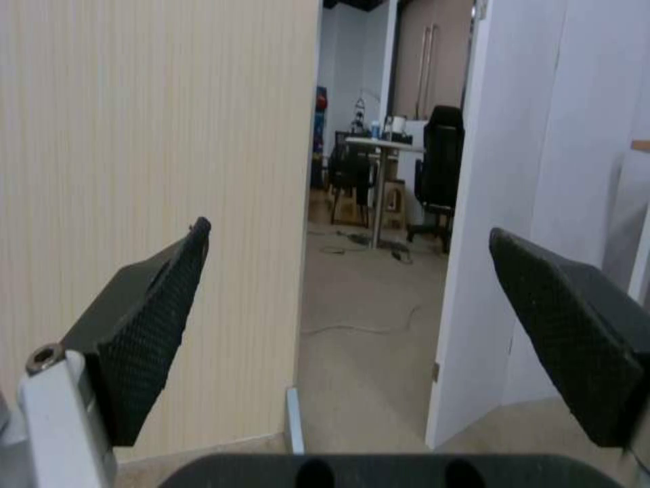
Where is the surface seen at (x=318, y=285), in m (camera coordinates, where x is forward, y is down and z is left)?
(2.080, 0.199, 0.049)

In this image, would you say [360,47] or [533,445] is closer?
[533,445]

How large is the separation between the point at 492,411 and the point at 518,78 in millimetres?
835

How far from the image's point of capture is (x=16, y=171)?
0.626 m

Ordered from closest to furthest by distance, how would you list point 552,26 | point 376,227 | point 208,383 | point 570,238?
point 208,383 < point 552,26 < point 570,238 < point 376,227

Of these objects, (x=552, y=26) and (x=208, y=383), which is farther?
(x=552, y=26)

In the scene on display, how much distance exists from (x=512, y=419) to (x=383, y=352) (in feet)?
1.675

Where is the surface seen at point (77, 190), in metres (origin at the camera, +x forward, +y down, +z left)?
(0.668, -0.080, 0.508)

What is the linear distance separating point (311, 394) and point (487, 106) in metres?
0.844

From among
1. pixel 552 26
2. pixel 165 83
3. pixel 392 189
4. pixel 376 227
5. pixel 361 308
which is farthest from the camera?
pixel 392 189

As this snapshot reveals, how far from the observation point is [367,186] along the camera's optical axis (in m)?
3.987

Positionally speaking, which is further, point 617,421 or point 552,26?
point 552,26

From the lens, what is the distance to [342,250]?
295.4 cm

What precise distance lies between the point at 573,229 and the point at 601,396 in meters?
1.396

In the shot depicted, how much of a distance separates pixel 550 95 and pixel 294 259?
0.916 m

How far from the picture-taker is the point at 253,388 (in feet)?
2.907

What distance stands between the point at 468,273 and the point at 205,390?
0.745 m

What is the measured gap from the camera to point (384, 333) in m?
1.618

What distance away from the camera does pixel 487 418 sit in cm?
113.1

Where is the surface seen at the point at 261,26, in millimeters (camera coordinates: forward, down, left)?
(767, -379, 152)

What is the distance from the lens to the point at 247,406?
34.83 inches

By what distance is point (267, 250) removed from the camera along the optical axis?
2.784 ft

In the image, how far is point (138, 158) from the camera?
0.704 m
